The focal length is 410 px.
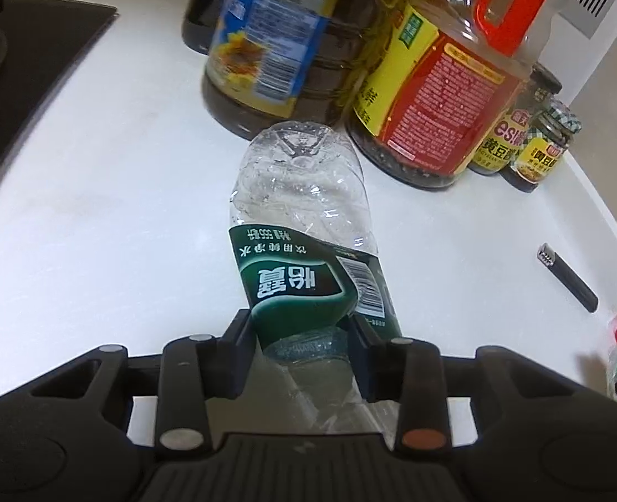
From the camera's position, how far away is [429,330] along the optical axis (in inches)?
9.25

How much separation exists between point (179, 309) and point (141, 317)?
0.062 ft

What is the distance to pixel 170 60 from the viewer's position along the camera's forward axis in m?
0.315

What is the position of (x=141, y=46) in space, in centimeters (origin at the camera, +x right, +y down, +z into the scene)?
(-14.9, -17.9, 31.3)

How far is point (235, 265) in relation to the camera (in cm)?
21.2

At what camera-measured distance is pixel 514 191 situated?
40.7 centimetres

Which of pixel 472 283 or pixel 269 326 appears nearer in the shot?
pixel 269 326

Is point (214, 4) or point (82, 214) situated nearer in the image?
point (82, 214)

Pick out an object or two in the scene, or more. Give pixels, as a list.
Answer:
- crushed clear water bottle [304,214]

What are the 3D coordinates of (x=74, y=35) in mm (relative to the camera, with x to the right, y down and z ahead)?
(-204, -183, 278)

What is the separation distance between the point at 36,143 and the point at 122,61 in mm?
124

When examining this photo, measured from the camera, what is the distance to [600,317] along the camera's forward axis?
323 mm

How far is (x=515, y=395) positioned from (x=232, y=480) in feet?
0.183

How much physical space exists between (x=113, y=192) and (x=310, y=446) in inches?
7.64

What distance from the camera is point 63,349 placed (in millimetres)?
149

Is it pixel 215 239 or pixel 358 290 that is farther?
pixel 215 239

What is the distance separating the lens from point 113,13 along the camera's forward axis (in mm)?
324

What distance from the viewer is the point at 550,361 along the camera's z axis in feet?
0.849
